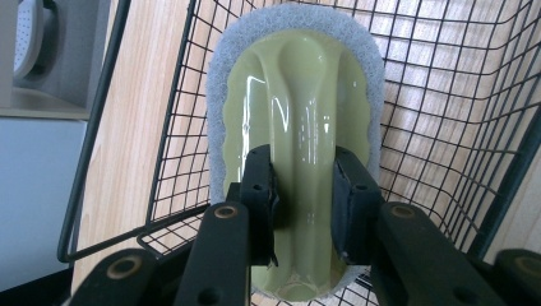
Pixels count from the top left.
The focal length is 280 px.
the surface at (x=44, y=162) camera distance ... 111.4 cm
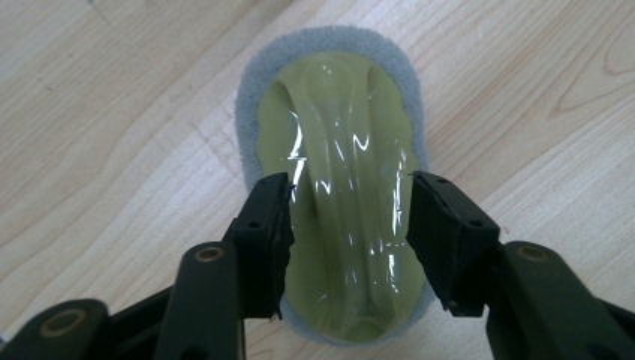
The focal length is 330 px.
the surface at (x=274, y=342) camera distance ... 16.5 cm
